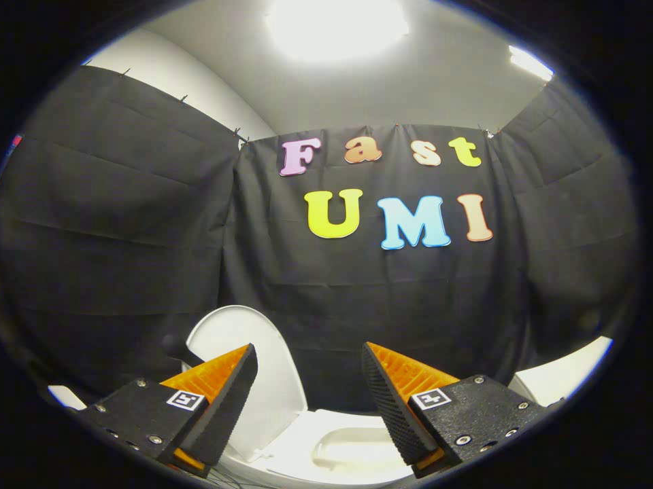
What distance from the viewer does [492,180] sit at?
43.63 inches

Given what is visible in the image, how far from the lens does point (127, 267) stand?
647 millimetres

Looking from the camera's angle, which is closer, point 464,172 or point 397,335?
point 397,335

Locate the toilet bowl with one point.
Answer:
(349, 445)

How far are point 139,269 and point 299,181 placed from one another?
1045 millimetres

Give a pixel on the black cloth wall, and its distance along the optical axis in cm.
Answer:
(145, 238), 75.9 cm

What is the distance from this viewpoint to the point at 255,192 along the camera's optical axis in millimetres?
1288

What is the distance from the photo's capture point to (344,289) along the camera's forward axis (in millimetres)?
1066

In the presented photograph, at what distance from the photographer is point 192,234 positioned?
1022 mm

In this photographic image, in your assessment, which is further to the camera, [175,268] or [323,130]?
[323,130]

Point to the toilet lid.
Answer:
(275, 380)

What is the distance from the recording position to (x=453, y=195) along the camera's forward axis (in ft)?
3.678

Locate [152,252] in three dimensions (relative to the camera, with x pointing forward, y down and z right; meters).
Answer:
(0.784, 0.031, -0.782)

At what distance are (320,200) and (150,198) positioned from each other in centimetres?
91.2

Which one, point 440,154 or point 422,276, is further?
point 440,154

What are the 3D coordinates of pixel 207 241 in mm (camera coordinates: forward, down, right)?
(1104, -25, -651)

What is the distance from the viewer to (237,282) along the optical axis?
1.109 m

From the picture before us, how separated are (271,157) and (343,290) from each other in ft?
3.650

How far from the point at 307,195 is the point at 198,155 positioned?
0.754 meters

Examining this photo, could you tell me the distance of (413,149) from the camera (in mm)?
1273
